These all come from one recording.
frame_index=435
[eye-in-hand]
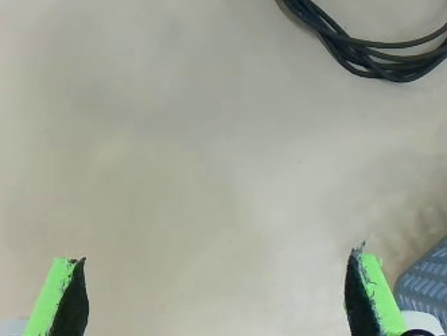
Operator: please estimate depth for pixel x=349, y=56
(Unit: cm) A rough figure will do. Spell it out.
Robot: Thirty-four centimetres.
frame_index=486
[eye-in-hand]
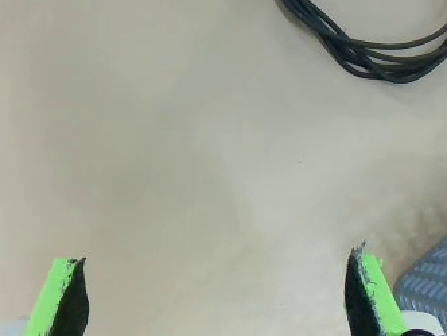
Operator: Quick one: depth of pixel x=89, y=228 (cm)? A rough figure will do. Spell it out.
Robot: Thirty-three centimetres.
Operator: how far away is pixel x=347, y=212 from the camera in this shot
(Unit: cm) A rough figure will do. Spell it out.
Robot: Thirty-four centimetres.
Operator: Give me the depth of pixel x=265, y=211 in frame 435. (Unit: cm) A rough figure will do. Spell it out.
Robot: Thirty-three centimetres.
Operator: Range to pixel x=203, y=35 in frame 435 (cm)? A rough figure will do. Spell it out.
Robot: Thirty-four centimetres.
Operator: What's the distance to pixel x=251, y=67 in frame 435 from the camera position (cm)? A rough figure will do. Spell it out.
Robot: Thirty-four centimetres.
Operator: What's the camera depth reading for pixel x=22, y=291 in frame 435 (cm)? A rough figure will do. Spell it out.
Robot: Thirty-two centimetres.
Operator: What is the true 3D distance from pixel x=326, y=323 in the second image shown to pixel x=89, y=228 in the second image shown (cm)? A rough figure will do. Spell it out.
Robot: Eighteen centimetres.
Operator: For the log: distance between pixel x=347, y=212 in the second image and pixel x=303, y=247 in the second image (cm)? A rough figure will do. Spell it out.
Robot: Four centimetres.
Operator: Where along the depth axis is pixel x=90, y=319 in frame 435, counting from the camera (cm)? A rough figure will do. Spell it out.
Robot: Thirty-two centimetres.
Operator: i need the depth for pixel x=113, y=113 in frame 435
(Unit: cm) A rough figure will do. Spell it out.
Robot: Thirty-three centimetres.
